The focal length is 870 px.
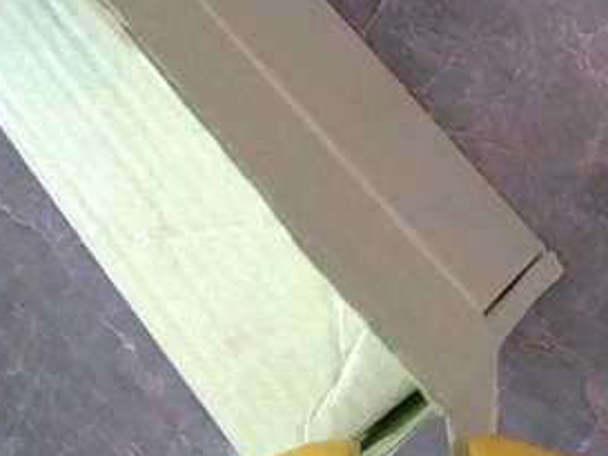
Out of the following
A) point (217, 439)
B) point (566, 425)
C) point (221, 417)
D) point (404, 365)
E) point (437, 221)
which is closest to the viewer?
point (404, 365)

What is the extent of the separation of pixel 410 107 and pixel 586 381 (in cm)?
8.2

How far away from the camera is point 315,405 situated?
0.128 m

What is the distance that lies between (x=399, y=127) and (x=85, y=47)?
77 mm

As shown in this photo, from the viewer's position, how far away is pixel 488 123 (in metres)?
0.223

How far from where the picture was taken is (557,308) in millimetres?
219

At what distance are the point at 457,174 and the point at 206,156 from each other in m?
0.089

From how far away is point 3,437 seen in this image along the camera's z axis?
0.901ft

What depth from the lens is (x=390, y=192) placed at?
0.510ft

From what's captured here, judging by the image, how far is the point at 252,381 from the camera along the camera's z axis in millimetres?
133

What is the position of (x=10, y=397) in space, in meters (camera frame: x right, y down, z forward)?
(-0.086, 0.049, 0.273)

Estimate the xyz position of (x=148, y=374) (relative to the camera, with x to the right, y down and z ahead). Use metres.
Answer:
(-0.043, 0.041, 0.258)

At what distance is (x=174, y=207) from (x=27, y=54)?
37 mm

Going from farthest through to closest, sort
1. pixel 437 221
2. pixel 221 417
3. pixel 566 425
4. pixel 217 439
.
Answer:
1. pixel 217 439
2. pixel 566 425
3. pixel 437 221
4. pixel 221 417

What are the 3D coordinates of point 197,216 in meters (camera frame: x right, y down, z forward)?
(-0.016, -0.002, 0.134)

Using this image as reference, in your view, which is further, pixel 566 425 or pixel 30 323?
pixel 30 323

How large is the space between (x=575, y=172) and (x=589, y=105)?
0.057 ft

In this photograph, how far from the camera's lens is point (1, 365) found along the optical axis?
0.274 meters

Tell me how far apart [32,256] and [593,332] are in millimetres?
163

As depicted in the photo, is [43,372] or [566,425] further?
[43,372]

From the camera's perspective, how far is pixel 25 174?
0.884 ft

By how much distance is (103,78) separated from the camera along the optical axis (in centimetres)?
13.9
